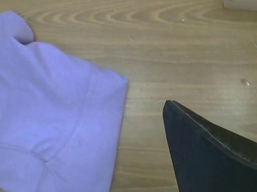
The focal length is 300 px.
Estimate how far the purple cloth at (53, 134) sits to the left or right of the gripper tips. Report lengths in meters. left: 0.039
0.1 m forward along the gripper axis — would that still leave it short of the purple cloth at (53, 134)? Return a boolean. false
